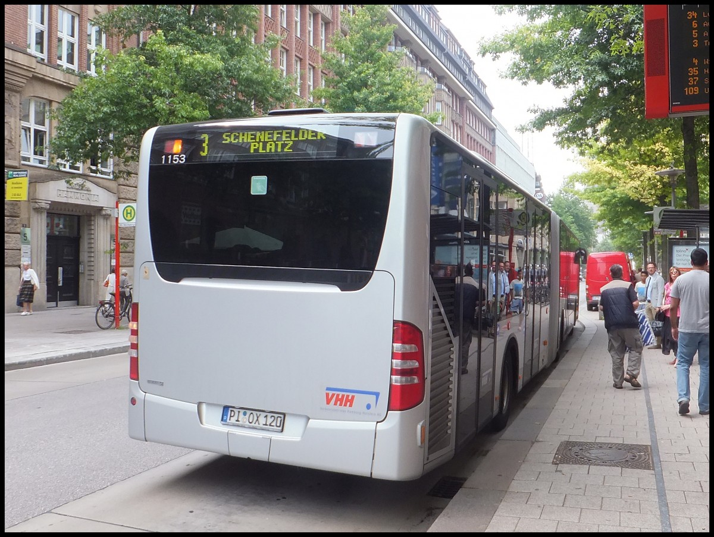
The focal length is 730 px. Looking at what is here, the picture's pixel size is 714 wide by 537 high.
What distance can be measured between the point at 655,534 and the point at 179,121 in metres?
17.3

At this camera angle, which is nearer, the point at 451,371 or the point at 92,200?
the point at 451,371

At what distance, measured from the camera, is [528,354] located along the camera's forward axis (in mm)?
9359

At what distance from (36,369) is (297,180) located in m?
8.93

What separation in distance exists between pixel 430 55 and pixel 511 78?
1747 inches

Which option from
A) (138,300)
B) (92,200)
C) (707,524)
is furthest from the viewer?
(92,200)

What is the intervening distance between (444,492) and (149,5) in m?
19.6

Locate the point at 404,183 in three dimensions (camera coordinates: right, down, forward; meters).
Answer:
(0.29, -0.53, 4.52)

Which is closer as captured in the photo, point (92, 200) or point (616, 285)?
point (616, 285)

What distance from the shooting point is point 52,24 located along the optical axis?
987 inches

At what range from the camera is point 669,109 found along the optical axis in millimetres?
7793

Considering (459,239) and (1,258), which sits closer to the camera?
(459,239)

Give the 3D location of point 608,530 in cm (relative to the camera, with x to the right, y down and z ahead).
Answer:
(153, 159, 441)

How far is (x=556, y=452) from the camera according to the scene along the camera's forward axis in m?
6.46

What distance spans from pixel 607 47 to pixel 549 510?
46.4 feet

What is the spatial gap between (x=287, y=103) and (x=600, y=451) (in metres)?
18.5

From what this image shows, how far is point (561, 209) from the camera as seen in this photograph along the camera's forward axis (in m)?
79.8

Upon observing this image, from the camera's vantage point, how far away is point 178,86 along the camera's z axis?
62.5 ft

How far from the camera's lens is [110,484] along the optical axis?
538cm

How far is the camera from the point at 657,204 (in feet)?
92.8

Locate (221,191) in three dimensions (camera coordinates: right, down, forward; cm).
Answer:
(-95, -54, 508)

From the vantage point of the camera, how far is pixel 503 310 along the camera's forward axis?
23.7 feet

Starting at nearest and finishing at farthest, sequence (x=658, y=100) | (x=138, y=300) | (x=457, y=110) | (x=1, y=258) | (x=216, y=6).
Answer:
(x=138, y=300) → (x=658, y=100) → (x=1, y=258) → (x=216, y=6) → (x=457, y=110)
